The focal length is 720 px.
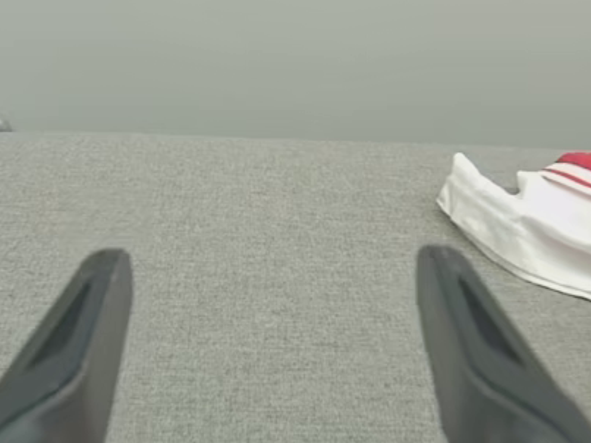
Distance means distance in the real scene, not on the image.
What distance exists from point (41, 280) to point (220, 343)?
87 mm

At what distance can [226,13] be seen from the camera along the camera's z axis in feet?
2.05

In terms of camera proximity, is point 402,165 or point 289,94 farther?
point 289,94

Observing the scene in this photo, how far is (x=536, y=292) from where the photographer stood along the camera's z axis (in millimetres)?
326

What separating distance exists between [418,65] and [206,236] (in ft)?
1.23

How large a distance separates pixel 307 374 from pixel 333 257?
82 mm

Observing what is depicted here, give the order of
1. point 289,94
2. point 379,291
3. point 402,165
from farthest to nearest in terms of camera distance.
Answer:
point 289,94 > point 402,165 > point 379,291

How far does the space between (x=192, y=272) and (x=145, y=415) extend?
0.08m

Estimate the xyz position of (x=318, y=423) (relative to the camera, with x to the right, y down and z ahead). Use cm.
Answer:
(0.8, 7.0, 24.8)

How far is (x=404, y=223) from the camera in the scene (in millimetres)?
368

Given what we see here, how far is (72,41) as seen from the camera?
635 mm

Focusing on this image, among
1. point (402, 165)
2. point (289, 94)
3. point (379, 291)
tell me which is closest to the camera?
point (379, 291)

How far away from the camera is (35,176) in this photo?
38.3 cm

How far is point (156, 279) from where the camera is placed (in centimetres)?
30.9

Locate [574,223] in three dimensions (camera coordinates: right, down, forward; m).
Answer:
(0.128, 0.001, 0.338)

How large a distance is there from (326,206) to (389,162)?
0.07 metres

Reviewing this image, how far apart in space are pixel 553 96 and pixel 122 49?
0.39 m

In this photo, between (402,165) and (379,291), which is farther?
(402,165)

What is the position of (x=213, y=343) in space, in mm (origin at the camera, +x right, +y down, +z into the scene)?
(-32, 48, 276)

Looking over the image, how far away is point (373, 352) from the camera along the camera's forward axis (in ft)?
0.92

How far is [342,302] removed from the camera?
12.02 inches

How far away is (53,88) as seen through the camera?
26.01 inches
